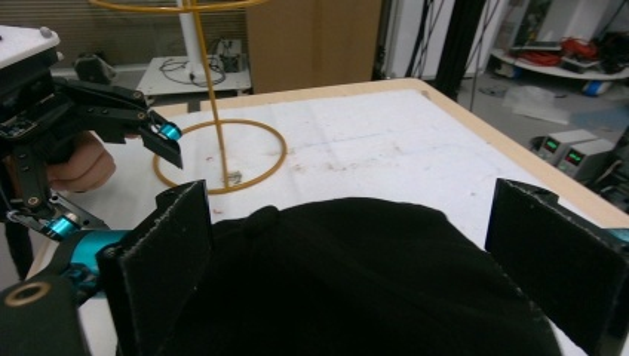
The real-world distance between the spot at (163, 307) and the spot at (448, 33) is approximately 4.7 feet.
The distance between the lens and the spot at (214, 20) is 7.3 feet.
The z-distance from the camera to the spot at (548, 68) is 7.3 feet.
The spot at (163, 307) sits 0.2 feet from the camera.
